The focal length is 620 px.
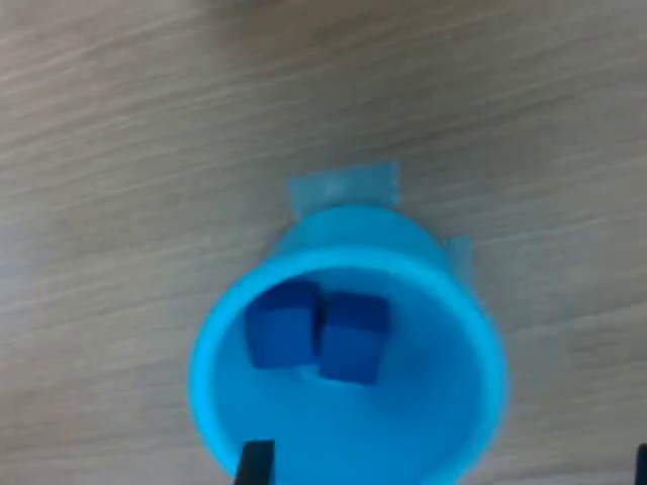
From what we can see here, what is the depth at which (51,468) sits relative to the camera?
1.021 feet

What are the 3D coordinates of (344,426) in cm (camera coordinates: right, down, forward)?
(0.9, 7.3, 24.9)

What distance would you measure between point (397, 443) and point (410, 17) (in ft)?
0.506

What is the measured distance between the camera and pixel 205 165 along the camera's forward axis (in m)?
0.249

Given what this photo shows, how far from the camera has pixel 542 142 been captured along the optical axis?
0.769ft

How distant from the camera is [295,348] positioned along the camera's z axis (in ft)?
0.778

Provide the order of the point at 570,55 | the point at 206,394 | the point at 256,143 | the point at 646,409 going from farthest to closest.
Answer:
the point at 646,409 > the point at 256,143 > the point at 570,55 > the point at 206,394

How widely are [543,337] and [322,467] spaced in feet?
0.354

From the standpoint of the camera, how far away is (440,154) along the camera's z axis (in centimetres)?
23.9

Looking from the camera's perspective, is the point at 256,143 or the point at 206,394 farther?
the point at 256,143

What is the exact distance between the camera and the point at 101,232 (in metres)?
0.264

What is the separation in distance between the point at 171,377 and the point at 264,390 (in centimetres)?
6.6

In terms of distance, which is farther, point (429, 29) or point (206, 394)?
point (429, 29)

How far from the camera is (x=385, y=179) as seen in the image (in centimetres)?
24.5

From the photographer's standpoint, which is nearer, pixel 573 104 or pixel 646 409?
pixel 573 104

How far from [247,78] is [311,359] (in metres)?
0.111

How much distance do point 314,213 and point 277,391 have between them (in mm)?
73

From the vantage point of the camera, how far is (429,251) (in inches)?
8.20

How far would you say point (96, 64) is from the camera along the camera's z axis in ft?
0.783

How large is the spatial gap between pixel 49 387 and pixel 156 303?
0.072m

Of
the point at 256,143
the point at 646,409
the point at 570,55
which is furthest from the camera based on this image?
the point at 646,409

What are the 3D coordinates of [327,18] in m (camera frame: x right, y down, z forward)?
(0.002, -0.082, 0.226)

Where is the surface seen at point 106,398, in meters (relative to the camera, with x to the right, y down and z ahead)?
(-0.102, 0.073, 0.294)
